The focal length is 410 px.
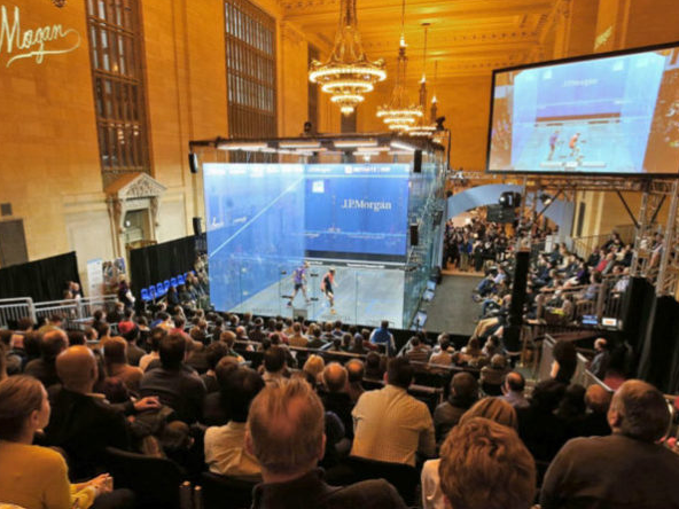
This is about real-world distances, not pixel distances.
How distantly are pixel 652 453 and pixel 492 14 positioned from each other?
18.2 meters

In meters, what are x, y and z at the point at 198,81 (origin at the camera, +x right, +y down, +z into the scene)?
(-4.50, -5.50, 12.81)

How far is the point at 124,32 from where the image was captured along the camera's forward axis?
1030 centimetres

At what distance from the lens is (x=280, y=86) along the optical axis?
59.4 ft

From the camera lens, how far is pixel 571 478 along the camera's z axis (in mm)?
1689

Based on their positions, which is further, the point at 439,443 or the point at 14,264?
the point at 14,264

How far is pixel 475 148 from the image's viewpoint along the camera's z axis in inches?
1124

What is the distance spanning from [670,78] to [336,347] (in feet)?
19.7

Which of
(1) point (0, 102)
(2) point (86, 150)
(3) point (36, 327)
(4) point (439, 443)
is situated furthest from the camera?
(2) point (86, 150)

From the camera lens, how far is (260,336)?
6.65 m

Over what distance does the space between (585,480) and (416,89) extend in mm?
30982

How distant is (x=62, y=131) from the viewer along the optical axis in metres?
8.72

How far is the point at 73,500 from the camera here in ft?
5.01

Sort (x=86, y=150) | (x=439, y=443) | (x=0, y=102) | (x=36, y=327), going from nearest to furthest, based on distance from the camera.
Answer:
1. (x=439, y=443)
2. (x=36, y=327)
3. (x=0, y=102)
4. (x=86, y=150)

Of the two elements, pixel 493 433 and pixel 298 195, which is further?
pixel 298 195

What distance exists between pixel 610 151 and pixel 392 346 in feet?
15.0

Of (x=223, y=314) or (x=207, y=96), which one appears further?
(x=207, y=96)

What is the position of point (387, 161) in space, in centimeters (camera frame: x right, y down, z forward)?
(106, -213, 951)

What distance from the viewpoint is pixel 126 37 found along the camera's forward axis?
409 inches

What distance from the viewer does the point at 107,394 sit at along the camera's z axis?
90.5 inches

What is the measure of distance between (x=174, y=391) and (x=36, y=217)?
26.5ft

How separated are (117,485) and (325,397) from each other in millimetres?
1383

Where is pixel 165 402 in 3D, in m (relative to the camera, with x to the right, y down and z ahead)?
(-1.09, 0.93, 2.51)
